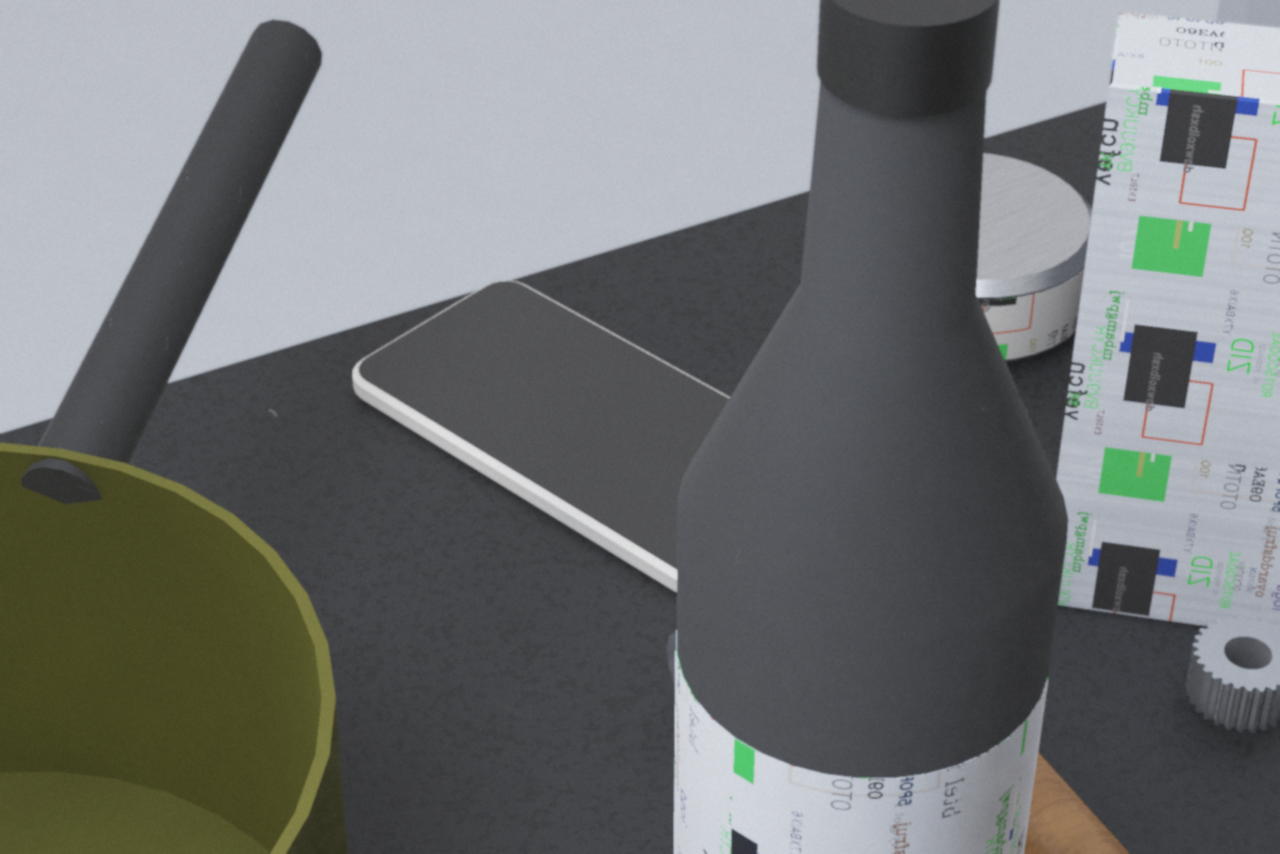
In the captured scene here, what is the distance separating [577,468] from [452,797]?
13.5 centimetres

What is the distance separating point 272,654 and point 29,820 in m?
0.11

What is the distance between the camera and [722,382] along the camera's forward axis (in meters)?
0.82

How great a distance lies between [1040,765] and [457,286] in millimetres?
1498

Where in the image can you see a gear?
[1236,673]

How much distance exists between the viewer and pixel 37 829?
2.169ft

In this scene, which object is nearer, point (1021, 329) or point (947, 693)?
point (947, 693)

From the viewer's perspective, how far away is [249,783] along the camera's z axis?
64.5 cm

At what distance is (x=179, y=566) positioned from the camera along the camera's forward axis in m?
0.61

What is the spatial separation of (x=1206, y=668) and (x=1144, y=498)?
0.05m

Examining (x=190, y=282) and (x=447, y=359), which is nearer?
(x=190, y=282)

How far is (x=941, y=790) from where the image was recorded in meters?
0.48

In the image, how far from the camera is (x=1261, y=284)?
25.61 inches

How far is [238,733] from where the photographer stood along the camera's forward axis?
0.64 metres

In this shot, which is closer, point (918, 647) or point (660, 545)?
point (918, 647)

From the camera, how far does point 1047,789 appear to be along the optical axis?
64.3 cm

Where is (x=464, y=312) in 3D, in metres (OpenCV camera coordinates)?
(-0.059, -0.039, 0.837)

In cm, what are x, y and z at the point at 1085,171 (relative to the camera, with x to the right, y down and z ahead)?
(16.5, -9.5, 91.9)
